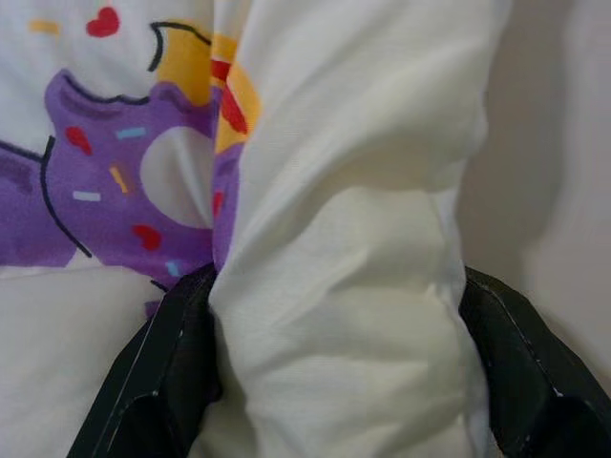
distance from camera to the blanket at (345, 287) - 7 cm.
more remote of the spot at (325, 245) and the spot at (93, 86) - The spot at (93, 86).
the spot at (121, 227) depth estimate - 10 cm.
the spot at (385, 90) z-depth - 7 cm.
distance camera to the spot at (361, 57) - 7 cm.
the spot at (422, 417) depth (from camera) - 7 cm.
